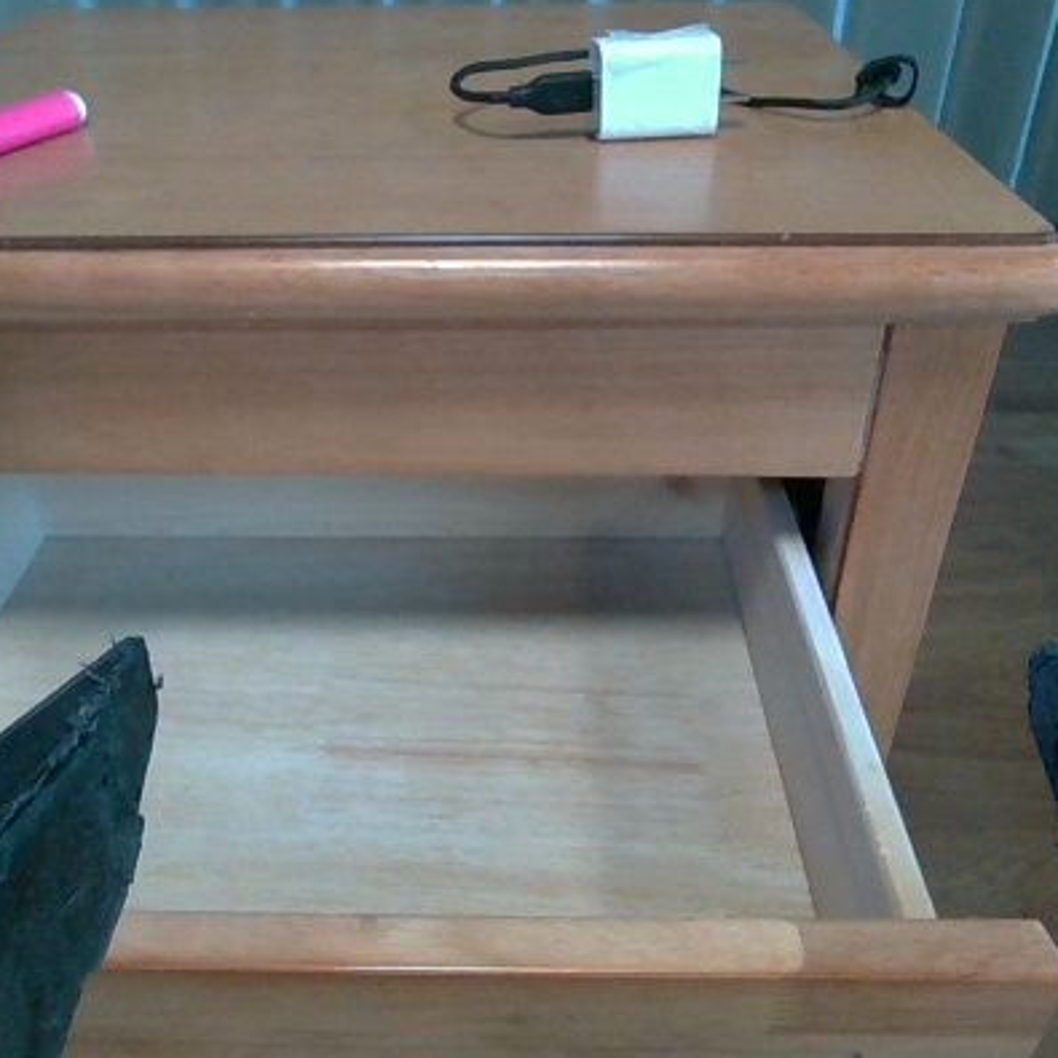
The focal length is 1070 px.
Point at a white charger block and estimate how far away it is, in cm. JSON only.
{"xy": [660, 79], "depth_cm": 39.6}
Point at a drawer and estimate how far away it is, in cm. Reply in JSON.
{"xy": [518, 778], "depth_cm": 39.8}
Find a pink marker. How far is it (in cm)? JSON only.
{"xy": [52, 113], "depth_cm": 42.0}
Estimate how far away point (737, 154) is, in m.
0.389
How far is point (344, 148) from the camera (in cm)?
40.4
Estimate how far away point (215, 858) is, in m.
0.374
